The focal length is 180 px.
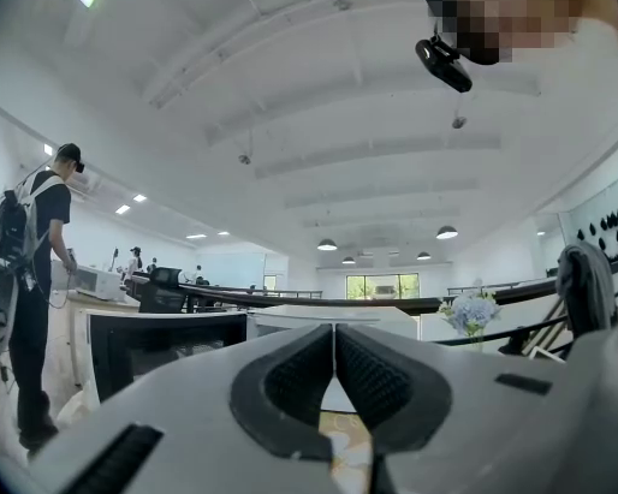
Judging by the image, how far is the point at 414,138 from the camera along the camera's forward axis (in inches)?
103.38

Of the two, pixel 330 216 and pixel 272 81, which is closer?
pixel 272 81

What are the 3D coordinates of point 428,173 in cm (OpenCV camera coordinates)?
(274.8, -168.1, 342.5)

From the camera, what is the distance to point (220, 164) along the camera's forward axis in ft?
11.05

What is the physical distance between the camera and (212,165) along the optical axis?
10.479 feet

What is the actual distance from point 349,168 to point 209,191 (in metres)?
2.92

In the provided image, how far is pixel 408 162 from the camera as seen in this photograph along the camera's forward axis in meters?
3.21

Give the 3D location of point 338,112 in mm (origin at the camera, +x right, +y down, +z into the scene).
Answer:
(418, -2096, 2346)

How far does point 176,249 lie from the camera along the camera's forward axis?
5801mm

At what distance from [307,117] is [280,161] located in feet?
4.38

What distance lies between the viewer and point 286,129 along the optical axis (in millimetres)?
2769

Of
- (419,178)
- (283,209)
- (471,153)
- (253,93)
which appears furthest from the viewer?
(283,209)

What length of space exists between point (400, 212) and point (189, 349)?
5.75 metres

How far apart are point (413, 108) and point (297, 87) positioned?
1769mm

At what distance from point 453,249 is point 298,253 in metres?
6.00

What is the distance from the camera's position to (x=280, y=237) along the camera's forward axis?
17.333 feet

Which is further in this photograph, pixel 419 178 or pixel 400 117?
pixel 419 178

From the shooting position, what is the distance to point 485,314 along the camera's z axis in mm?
263

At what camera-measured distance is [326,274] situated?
6991 mm

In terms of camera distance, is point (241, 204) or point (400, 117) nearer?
point (400, 117)

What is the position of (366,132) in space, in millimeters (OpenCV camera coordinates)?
(970, -2002, 2693)

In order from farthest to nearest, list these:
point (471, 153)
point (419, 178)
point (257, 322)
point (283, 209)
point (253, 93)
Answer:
point (283, 209)
point (419, 178)
point (471, 153)
point (253, 93)
point (257, 322)

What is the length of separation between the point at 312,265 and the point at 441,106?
6.21 meters
